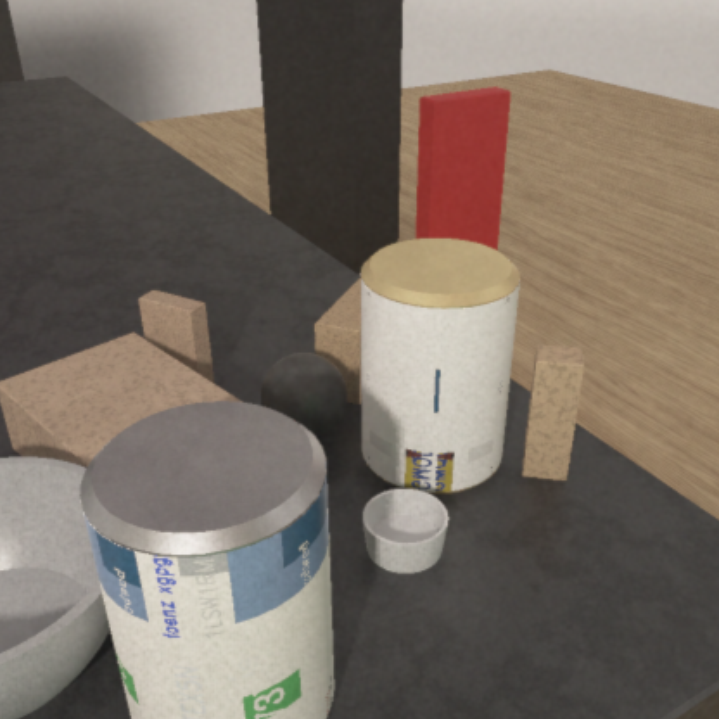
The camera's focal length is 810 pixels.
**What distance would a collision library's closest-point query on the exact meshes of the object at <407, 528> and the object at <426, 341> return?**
1.6 centimetres

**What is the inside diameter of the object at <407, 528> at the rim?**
3.5 centimetres

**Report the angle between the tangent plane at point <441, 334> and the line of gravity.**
0°

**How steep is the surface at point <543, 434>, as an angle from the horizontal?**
90°

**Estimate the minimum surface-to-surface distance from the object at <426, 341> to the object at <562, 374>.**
1.1 centimetres

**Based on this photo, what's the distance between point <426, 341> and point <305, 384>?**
8.7 centimetres

